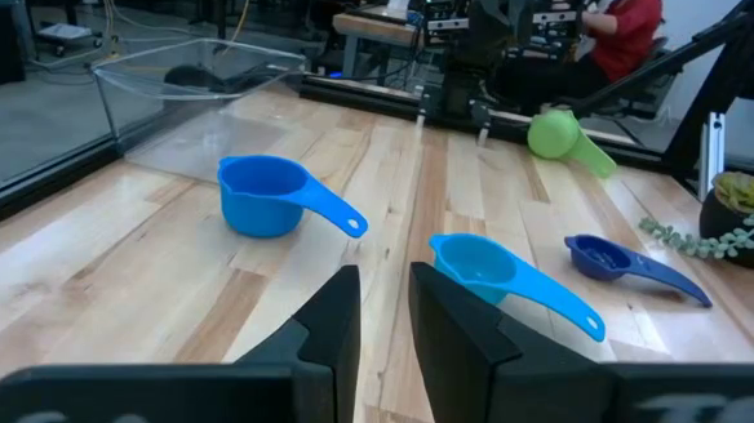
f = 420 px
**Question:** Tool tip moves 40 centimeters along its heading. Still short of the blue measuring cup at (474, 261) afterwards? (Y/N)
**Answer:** N

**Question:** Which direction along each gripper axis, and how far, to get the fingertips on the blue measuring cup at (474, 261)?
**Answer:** 10.0 centimeters right; 10.8 centimeters down; 22.5 centimeters forward

